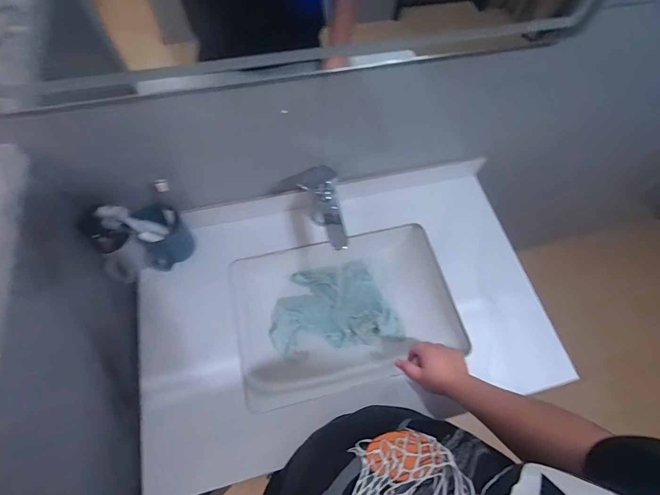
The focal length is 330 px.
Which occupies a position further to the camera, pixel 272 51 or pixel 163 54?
pixel 163 54

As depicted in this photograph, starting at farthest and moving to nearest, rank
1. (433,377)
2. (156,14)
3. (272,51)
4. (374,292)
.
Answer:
(156,14), (272,51), (374,292), (433,377)

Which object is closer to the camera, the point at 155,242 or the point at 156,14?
the point at 155,242

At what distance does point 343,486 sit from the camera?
303mm

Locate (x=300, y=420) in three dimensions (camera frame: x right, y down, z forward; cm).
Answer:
(-5.3, 30.6, 58.4)

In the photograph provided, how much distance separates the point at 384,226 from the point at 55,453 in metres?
0.674

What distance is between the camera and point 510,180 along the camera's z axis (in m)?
0.810

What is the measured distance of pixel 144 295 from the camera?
638 millimetres

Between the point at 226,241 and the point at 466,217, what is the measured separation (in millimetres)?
523

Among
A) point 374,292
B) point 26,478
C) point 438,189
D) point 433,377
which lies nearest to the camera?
point 26,478

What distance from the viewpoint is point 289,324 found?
74.7cm

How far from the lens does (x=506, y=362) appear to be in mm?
634

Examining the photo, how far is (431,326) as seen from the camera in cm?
71.5

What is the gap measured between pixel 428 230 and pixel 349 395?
38.3cm

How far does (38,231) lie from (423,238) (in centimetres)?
68.3

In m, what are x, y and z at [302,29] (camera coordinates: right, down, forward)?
(-0.074, -0.592, 0.898)

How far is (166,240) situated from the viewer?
25.35 inches

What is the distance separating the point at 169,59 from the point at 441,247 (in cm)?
205.4

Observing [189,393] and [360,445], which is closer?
[360,445]

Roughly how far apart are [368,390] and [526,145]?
2.052ft

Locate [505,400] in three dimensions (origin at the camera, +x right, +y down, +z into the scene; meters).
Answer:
(0.250, 0.217, 0.470)

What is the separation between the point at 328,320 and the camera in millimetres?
770

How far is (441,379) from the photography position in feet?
1.852
